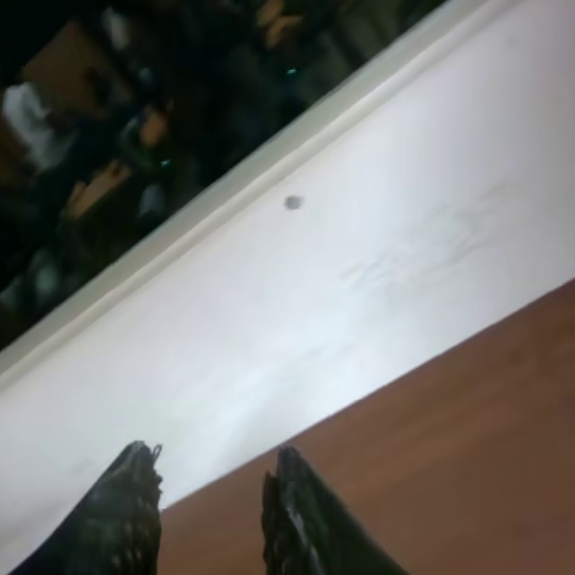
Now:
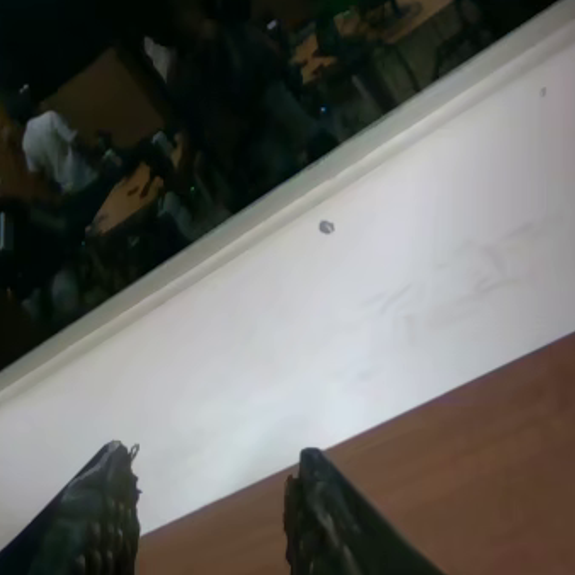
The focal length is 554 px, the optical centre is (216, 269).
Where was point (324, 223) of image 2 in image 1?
[290, 198]
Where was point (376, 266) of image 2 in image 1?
[349, 237]
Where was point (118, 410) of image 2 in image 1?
[95, 404]
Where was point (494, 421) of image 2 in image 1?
[478, 386]
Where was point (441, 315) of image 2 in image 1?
[419, 283]
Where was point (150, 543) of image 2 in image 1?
hidden
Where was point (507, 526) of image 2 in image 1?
[495, 494]
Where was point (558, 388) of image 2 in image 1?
[541, 349]
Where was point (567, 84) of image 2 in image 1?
[536, 32]
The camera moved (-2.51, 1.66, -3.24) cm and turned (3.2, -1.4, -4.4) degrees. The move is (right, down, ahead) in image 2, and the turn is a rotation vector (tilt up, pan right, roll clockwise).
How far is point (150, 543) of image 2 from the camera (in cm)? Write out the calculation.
Match in image 1: hidden, so can't triangulate
Estimated depth ~ 93.9 cm
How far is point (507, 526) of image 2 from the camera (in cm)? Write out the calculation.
Match in image 1: (495, 494)
Lens distortion: small
Corrected for the turn = (495, 494) rotated by (-3.2, 1.4, 4.4) degrees = (500, 556)
Shift in y = 556 - 526 = 30 px
Pixels from centre = 556 - 269 = 287 px
Depth = (focal length * move down - pixels from centre * move ahead) / shift = (554 * 1.66 - 287 * (-3.24)) / 30 = (919.64 - (-929.88)) / 30 = 1849.52 / 30 = 61.7 cm
